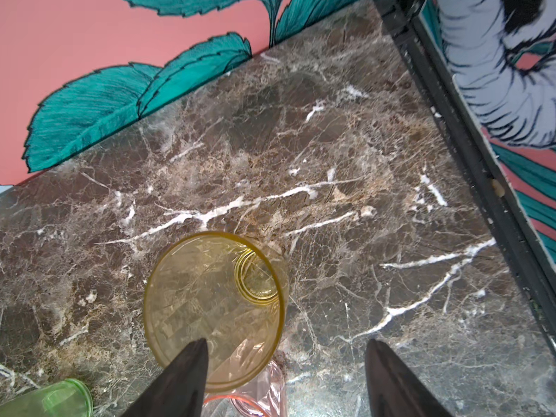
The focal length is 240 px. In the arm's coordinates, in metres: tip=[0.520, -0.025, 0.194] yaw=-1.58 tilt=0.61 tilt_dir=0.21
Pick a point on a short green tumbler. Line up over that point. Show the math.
Short green tumbler: at (60, 403)
Going straight down, the gripper lands at: (305, 288)
Gap right in the picture ≈ -0.264 m
Gap up in the picture ≈ -0.109 m
Picture right, in the arm's axes = (cos(yaw), sin(yaw)) = (cos(-1.58), sin(-1.58)) = (-0.009, -1.000)
Picture up, in the arm's axes = (-sin(yaw), cos(yaw)) = (1.000, -0.009)
Move = gap right × picture right + gap up × picture up = -0.264 × (-0.009, -1.000) + (-0.109) × (1.000, -0.009) = (-0.107, 0.265) m
Goal = tip + move = (0.520, -0.025) + (-0.107, 0.265) = (0.413, 0.240) m
Distance to move = √((-0.107)² + 0.265²) = 0.286 m
Lined up already (within 0.02 m)? 0.286 ≥ 0.02, so no
